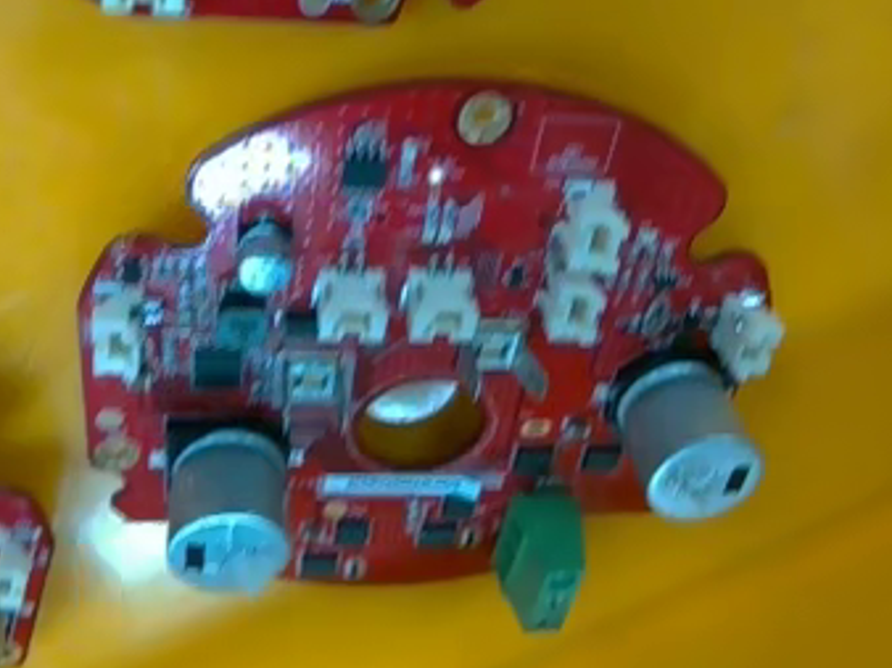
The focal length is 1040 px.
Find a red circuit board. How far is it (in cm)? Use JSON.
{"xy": [397, 180], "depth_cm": 12.1}
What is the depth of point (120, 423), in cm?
13.9
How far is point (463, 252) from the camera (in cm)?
12.8
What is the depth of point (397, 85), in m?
0.114
